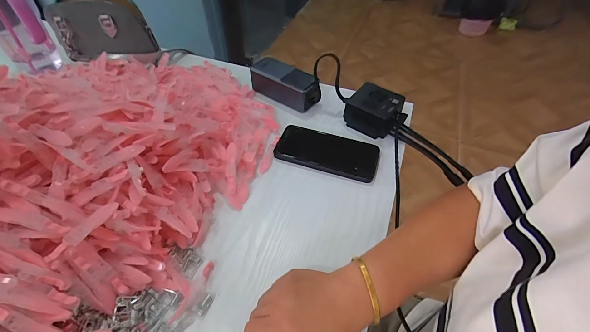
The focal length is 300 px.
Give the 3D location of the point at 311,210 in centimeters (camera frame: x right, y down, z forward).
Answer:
(2.4, 6.3, 42.2)

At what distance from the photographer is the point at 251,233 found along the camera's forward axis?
0.39 m

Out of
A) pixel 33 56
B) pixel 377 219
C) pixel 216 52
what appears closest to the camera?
pixel 377 219

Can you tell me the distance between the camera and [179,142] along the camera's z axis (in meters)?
0.41

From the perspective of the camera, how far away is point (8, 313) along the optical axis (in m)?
0.25

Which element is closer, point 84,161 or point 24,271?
point 24,271

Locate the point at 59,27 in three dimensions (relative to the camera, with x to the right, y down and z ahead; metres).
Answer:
(-0.438, -0.257, 0.550)

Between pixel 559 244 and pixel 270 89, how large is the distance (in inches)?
18.15

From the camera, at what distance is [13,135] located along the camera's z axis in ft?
1.01

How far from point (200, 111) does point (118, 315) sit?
29.4 centimetres

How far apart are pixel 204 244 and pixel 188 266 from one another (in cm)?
3.2

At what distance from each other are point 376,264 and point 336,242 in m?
0.09

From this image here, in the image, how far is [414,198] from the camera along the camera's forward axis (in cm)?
137.0

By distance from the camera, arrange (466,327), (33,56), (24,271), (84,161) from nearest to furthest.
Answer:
(466,327) → (24,271) → (84,161) → (33,56)

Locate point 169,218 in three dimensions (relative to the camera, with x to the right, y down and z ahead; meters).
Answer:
(-0.148, 0.061, 0.347)

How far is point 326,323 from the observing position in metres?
0.27

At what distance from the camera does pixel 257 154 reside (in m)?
0.47

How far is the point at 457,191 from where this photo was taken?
1.177 ft

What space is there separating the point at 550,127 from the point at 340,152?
2.24m

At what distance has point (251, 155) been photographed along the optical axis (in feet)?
1.49

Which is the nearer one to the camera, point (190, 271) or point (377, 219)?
point (190, 271)

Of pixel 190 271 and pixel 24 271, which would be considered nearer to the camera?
pixel 24 271

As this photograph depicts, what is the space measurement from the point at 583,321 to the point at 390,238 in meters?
0.17
